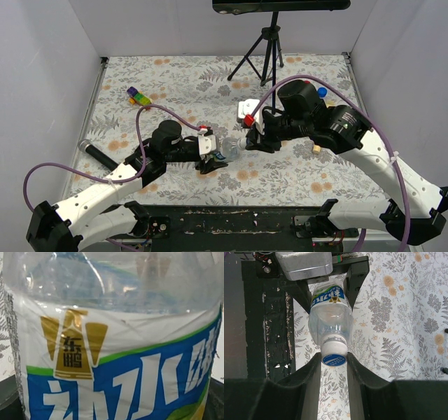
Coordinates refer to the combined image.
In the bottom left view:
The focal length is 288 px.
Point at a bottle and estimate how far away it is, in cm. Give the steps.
Pixel: (123, 367)
Edges: (8, 322), (220, 322)
Apparent size = 220 − 8 = 212 px
Physical size ≈ 5.3 cm
Depth = focal length × physical size / apparent size = 288 × 5.3 / 212 = 7.2 cm
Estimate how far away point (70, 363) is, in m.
0.07
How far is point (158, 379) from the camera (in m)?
0.07
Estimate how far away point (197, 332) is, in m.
0.07
